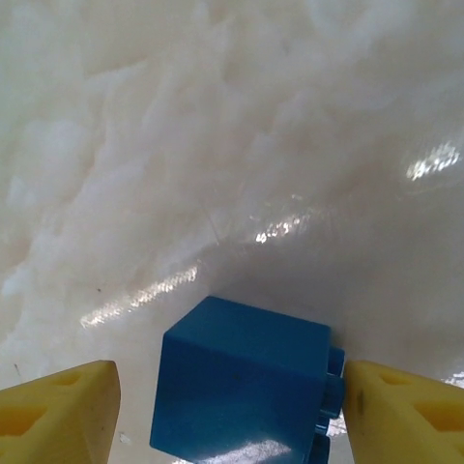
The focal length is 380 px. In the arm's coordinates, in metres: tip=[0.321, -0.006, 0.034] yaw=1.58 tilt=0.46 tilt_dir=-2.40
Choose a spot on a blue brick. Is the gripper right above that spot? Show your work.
Blue brick: at (250, 384)
Spot straight below the gripper: (230, 379)
Gap right in the image ≈ 0.006 m
Gap up in the image ≈ 0.002 m
Image right, in the arm's axes = (cos(yaw), sin(yaw)) = (cos(1.58), sin(1.58)) = (-0.009, 1.000)
Image up, in the arm's axes = (-sin(yaw), cos(yaw)) = (-1.000, -0.009)
Move = gap right * image right + gap up * image up = 0.006 * (-0.009, 1.000) + 0.002 * (-1.000, -0.009) = (-0.002, 0.006) m
Goal = tip + move = (0.321, -0.006) + (-0.002, 0.006) = (0.319, 0.000) m
Length of the move = sqrt((-0.002)^2 + 0.006^2) = 0.006 m
Lined up (within 0.02 m)? 0.006 < 0.02, so yes
